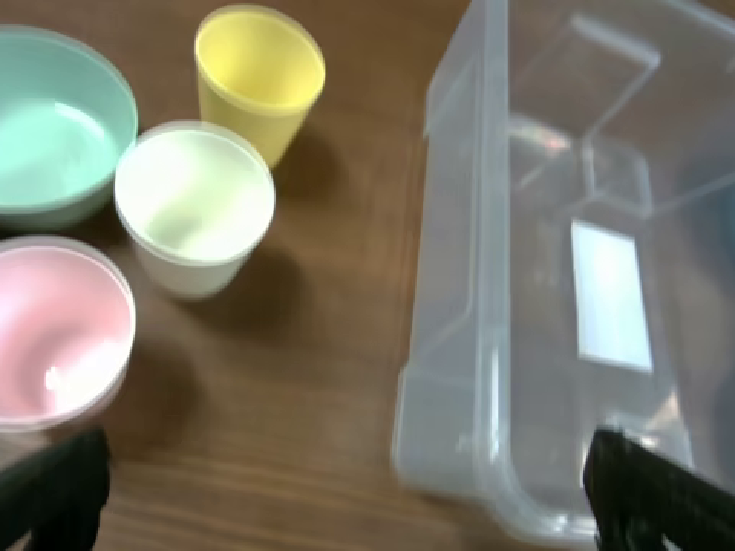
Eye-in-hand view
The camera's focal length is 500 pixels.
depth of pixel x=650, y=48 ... 40.7 centimetres.
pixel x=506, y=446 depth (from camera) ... 19.3 centimetres.
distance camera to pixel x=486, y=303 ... 22.2 centimetres.
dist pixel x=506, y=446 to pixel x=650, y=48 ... 37.3 centimetres.
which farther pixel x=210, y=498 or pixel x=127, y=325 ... Pixel x=210, y=498.
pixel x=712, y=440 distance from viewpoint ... 40.4 centimetres.
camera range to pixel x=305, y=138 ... 38.3 centimetres.
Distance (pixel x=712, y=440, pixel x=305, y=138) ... 40.4 centimetres.
